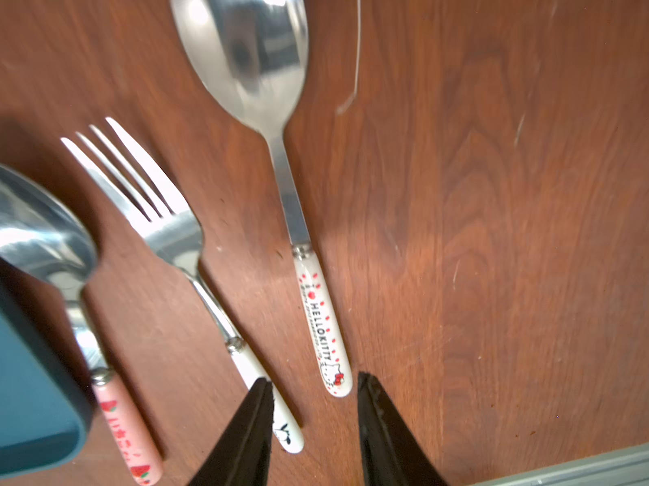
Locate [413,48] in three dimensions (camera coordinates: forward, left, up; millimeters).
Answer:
(90, -29, 60)

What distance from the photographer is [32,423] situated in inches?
5.36

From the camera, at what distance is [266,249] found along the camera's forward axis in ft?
0.371

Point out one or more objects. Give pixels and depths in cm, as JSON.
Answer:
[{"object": "Hello Kitty spoon", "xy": [297, 227], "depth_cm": 10.8}, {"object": "pink-handled spoon", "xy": [26, 236], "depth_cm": 8.5}]

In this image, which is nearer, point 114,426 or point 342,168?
point 342,168

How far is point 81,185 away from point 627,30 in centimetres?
20.0

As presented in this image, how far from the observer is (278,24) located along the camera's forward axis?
81 mm

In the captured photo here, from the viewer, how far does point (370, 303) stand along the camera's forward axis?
13.1 centimetres

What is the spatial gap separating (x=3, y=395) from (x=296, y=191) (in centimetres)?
16.7

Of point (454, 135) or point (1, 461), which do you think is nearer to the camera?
point (454, 135)

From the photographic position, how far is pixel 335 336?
125 mm

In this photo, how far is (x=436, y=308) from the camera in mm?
138

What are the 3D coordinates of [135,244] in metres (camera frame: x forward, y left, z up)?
(0.106, 0.075, -0.001)

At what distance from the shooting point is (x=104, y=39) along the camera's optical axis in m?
0.079

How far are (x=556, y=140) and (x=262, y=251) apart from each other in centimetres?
12.6

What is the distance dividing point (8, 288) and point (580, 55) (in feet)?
0.764

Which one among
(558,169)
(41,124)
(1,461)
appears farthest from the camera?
(1,461)

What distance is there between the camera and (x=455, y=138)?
4.12 inches
